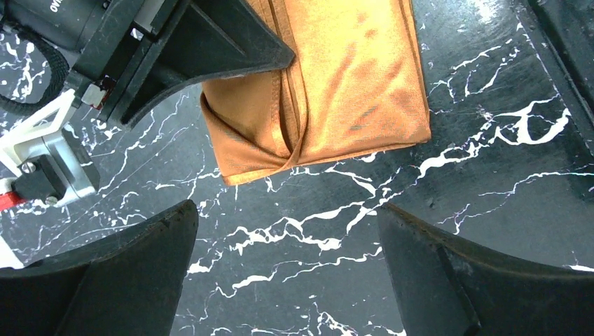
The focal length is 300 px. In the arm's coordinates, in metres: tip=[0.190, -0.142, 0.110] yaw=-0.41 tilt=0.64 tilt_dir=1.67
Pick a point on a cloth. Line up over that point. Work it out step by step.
Cloth: at (335, 108)
Spot straight below the gripper: (329, 158)
Gap right in the picture ≈ 0.003 m
Gap up in the picture ≈ 0.037 m
Picture right, in the arm's axes = (cos(yaw), sin(yaw)) = (cos(-0.41), sin(-0.41)) = (0.917, -0.399)
Picture up, in the arm's axes = (-sin(yaw), cos(yaw)) = (0.399, 0.917)
Move = gap right × picture right + gap up × picture up = 0.003 × (0.917, -0.399) + 0.037 × (0.399, 0.917) = (0.018, 0.033) m
New position = tip + move = (0.190, -0.142) + (0.018, 0.033) = (0.208, -0.109) m
Length of the move = √(0.018² + 0.033²) = 0.038 m
Lined up to begin with (within 0.02 m)? 0.038 ≥ 0.02, so no
